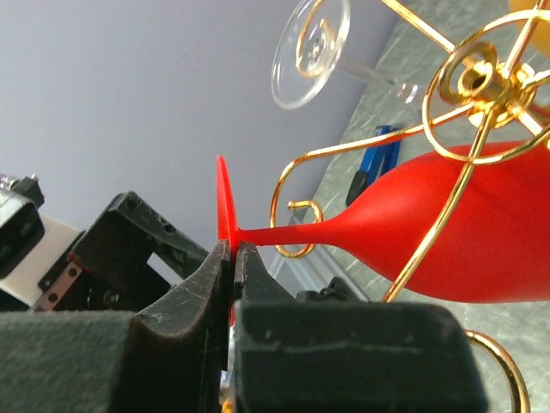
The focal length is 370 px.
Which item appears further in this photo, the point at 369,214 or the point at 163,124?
the point at 163,124

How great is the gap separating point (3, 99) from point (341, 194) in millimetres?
566

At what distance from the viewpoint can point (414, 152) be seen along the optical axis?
573 millimetres

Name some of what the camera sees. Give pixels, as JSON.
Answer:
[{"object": "gold wires", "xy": [479, 82]}]

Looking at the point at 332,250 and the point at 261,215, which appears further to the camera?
the point at 261,215

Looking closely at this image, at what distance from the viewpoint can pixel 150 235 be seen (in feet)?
0.872

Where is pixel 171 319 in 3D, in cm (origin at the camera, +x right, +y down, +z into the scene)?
(-2.1, 2.3, 7.4)

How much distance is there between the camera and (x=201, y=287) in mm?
94

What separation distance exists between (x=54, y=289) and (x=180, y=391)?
0.729 feet

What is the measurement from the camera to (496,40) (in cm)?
49.5

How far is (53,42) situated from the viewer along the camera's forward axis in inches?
19.91

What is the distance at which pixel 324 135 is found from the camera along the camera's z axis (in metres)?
0.729

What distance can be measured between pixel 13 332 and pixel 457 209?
0.564 feet

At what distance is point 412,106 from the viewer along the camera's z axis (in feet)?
1.948

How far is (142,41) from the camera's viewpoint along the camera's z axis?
1.793 ft

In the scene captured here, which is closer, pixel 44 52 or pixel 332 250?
pixel 44 52

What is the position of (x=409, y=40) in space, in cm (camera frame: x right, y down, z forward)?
(22.2, -27.5, 62.7)

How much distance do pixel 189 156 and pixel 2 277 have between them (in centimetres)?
46.1
